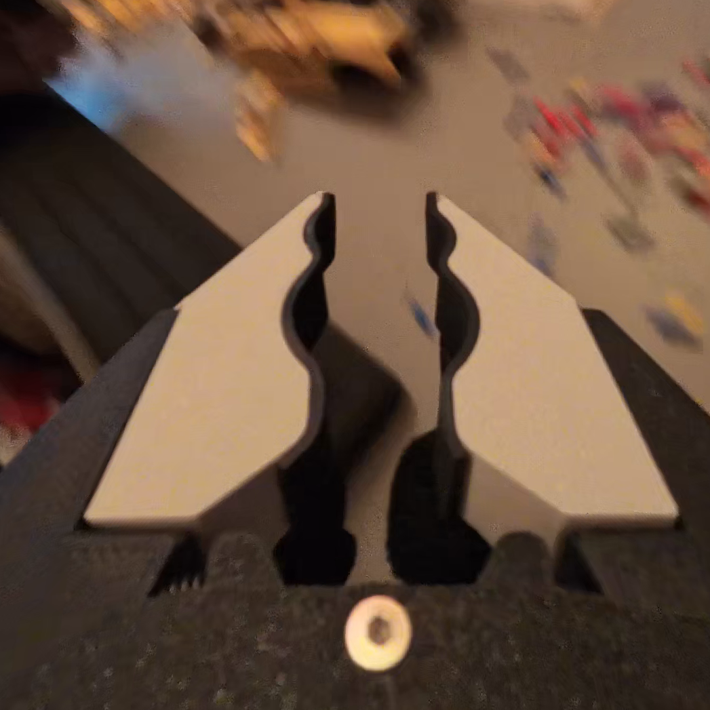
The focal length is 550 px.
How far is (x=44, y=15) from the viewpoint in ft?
1.36

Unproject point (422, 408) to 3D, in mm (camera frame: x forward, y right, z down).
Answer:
(259, 31, 22)

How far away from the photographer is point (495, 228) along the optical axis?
0.28 metres

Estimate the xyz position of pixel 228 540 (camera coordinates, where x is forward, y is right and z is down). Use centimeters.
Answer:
(6.6, -1.4, 1.9)

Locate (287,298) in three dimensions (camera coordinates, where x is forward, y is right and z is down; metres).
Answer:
(0.097, -0.012, -0.011)

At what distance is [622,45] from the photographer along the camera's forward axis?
0.942 feet

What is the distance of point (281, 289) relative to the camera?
0.325 feet

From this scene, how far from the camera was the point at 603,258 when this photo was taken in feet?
0.82

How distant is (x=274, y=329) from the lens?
92mm

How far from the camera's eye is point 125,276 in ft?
1.11

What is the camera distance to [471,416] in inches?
3.04

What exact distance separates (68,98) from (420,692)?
615mm

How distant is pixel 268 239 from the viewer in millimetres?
113
